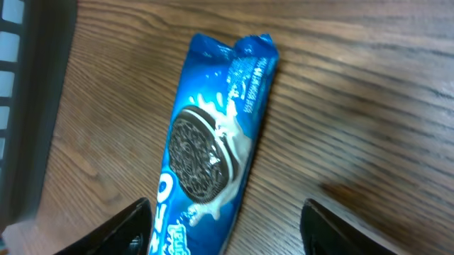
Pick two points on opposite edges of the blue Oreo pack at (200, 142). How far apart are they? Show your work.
Physical span ~ 4.9 cm
Edge pixels: (168, 134), (252, 155)
Span in the image = sqrt((252 - 168)**2 + (155 - 134)**2) = 87 px
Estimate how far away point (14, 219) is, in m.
0.296
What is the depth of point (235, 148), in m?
0.112
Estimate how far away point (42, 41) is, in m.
0.233
